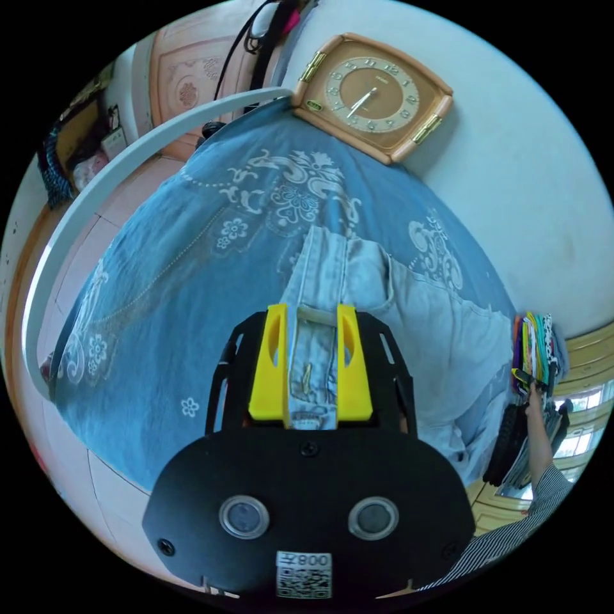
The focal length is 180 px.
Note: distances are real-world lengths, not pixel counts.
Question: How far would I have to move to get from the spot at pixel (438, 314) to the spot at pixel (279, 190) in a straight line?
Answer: 43.8 centimeters

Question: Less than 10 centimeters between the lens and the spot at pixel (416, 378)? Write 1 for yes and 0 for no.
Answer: 0

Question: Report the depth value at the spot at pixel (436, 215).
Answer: 49.0 centimeters

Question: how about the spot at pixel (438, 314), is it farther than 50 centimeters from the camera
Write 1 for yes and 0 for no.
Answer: 0

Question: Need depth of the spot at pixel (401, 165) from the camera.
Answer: 49.6 centimeters

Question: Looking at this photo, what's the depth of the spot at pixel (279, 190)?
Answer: 29.5 centimeters

